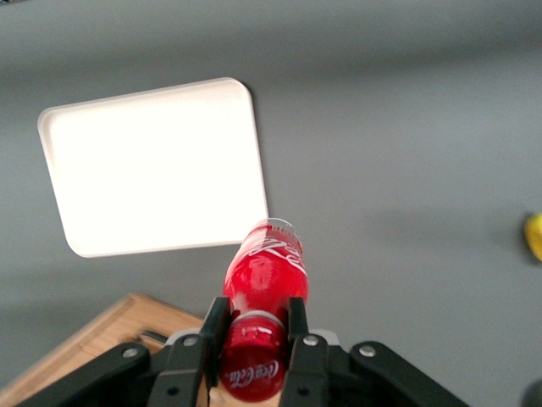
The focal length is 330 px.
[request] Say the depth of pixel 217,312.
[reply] Estimated at 13.5 cm.
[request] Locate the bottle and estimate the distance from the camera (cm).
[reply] 265,280, 16.1 cm
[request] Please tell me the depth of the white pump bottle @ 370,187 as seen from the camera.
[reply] There isn't a white pump bottle in this view.
